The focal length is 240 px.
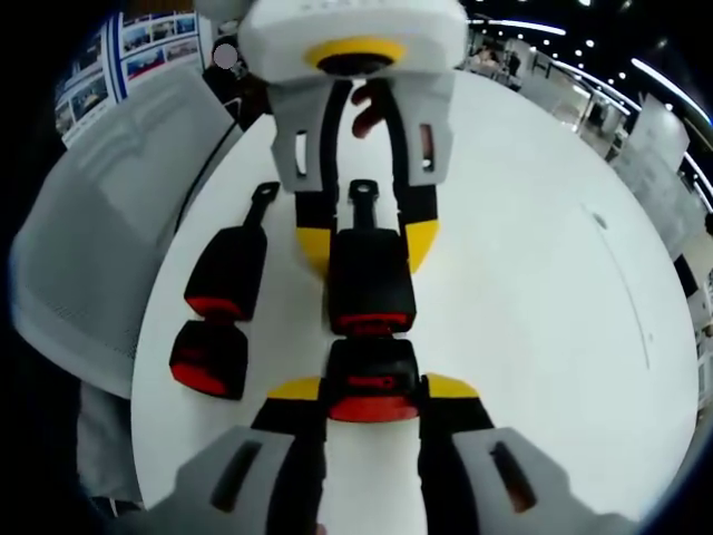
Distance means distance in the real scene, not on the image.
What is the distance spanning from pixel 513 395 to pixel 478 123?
0.492 meters

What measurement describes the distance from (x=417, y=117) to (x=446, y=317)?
12.8 centimetres

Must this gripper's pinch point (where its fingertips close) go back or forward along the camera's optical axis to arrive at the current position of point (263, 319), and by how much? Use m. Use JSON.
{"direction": "forward", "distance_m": 0.028}

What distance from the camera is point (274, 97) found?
0.084 m

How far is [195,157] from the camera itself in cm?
24.6

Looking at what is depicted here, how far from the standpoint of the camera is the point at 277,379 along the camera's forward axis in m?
0.131

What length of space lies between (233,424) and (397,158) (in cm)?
19.0

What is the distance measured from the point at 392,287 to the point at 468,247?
9.8cm

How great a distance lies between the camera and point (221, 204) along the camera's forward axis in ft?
0.722

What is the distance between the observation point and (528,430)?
0.107 metres

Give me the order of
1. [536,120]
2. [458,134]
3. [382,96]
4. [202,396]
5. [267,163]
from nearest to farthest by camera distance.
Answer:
[382,96]
[202,396]
[267,163]
[458,134]
[536,120]

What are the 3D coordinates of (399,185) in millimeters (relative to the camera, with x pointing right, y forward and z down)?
(19, 121, -47)

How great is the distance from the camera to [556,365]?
13.2cm

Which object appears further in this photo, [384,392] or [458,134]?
[458,134]

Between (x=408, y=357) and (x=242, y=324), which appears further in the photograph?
(x=242, y=324)

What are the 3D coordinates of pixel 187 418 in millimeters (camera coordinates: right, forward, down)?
(-126, 108, 104)

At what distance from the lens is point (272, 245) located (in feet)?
0.617

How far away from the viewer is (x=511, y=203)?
23.1 centimetres

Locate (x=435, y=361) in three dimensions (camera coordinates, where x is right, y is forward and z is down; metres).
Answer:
(0.046, 0.140, 0.058)

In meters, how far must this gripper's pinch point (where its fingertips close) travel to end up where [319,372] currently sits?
0.033

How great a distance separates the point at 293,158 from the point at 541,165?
43.4cm

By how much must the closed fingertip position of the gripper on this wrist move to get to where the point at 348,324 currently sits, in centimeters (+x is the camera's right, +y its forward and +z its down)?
(-1.3, 0.4, -3.3)

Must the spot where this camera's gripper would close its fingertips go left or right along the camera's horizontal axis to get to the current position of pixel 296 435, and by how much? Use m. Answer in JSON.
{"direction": "left", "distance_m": 0.025}

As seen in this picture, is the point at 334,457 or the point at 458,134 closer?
the point at 334,457

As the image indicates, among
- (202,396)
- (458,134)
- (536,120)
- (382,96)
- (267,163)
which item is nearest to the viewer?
(382,96)

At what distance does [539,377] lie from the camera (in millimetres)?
129

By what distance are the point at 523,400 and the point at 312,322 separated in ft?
0.529
